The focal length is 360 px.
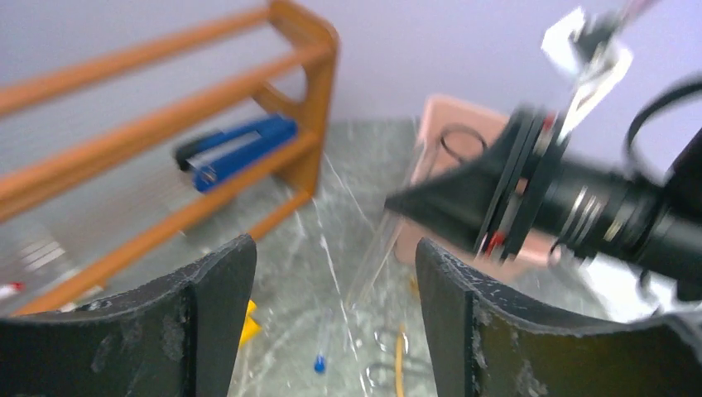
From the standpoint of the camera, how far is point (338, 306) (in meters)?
0.520

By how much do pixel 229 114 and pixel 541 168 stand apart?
0.428m

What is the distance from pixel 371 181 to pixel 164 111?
432 mm

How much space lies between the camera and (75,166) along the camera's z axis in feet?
0.819

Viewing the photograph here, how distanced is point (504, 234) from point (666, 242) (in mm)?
83

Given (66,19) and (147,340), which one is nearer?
(147,340)

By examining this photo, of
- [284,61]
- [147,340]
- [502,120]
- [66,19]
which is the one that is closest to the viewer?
[147,340]

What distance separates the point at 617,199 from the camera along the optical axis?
0.675 ft

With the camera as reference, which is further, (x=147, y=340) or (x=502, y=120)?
(x=502, y=120)

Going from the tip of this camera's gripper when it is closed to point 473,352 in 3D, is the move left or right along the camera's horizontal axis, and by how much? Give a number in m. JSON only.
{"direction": "right", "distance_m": 0.034}

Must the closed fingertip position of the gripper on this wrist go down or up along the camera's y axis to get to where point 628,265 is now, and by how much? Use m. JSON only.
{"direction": "down", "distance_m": 0.022}

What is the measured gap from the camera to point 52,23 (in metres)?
0.491

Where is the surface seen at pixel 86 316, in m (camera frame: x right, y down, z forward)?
(-0.047, 0.021, 0.064)

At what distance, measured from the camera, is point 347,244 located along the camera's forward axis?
1.925 ft

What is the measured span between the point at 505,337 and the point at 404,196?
0.707 feet

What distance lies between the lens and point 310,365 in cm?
46.5

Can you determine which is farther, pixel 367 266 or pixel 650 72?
pixel 650 72

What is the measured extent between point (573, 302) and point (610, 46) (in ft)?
1.722

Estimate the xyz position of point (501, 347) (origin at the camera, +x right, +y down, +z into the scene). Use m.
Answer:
(0.028, 0.027, 0.066)

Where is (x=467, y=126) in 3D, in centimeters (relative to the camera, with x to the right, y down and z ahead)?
(21.1, -13.5, 64.3)

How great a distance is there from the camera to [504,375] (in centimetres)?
6.4

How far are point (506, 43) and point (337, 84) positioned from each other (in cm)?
35.5

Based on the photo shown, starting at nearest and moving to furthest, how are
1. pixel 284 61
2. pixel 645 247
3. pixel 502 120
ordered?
pixel 645 247
pixel 284 61
pixel 502 120

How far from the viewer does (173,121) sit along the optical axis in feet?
0.960

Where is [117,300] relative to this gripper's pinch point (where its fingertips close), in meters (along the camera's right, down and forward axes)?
(-0.047, 0.005, -0.069)

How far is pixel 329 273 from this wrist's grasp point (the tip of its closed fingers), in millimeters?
412

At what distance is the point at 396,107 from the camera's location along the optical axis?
0.781m
